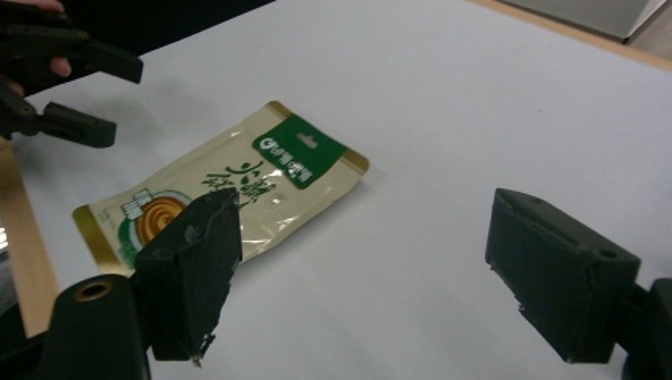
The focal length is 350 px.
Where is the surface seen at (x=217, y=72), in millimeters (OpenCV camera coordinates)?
(-124, -124, 363)

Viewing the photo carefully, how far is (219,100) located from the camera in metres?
0.333

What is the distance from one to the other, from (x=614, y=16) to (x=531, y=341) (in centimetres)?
163.7

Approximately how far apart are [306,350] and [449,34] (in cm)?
35.5

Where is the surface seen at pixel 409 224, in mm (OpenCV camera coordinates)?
(51, 24, 237)

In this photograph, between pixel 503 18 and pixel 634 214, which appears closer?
pixel 634 214

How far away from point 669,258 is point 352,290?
0.641 feet

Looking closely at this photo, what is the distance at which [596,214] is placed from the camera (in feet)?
0.762

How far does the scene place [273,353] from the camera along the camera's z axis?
0.626 ft

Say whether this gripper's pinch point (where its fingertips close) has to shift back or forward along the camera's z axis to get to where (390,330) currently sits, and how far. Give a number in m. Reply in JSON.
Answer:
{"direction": "forward", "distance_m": 0.082}

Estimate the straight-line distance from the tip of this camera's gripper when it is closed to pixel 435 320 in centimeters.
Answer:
11.9

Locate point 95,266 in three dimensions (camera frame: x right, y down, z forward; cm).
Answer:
(-16.2, 5.2, 23.1)

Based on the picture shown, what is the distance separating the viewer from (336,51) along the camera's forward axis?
373 millimetres

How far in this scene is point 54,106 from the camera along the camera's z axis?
21.8 cm

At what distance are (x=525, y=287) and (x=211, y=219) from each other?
0.074 meters

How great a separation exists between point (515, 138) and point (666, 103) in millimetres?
141

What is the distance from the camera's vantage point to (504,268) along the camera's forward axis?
0.086m

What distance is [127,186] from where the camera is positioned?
27.2 cm

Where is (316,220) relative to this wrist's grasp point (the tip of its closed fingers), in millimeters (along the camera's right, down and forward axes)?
(-22, 15, 130)

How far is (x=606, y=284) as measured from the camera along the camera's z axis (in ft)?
0.207

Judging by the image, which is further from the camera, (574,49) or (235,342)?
(574,49)

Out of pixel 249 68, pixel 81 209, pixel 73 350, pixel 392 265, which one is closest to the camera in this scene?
pixel 73 350

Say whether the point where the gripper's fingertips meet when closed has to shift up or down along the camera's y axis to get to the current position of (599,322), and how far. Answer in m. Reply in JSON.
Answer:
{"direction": "down", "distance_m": 0.019}

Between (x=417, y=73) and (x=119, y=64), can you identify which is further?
(x=417, y=73)

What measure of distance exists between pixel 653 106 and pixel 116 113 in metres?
0.484

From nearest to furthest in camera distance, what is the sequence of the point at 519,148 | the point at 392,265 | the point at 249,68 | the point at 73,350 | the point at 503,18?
the point at 73,350
the point at 392,265
the point at 519,148
the point at 249,68
the point at 503,18

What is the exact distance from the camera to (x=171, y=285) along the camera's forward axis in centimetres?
6.4
